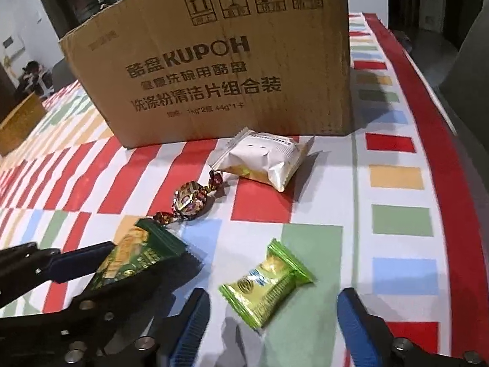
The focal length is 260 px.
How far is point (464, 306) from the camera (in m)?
0.11
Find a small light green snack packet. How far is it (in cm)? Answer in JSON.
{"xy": [256, 294], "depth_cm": 13.1}
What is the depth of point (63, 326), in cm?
7.5
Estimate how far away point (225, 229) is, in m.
0.17
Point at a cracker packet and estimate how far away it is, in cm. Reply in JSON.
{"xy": [268, 159], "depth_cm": 16.2}
